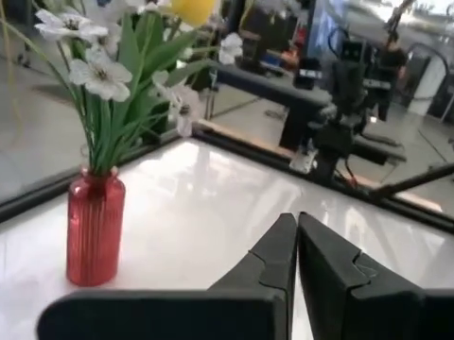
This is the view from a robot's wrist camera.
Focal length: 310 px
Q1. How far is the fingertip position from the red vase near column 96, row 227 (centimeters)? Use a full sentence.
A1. Distance from the claw tips to the red vase near column 96, row 227 is estimated at 27.1 centimeters.

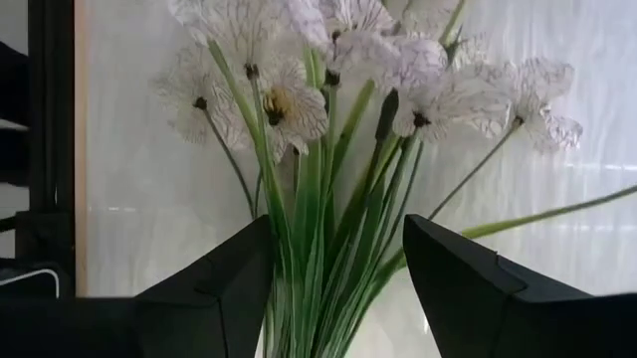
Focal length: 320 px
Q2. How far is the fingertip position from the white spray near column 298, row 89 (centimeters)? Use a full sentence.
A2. Distance from the claw tips to the white spray near column 298, row 89 is estimated at 4.9 centimeters.

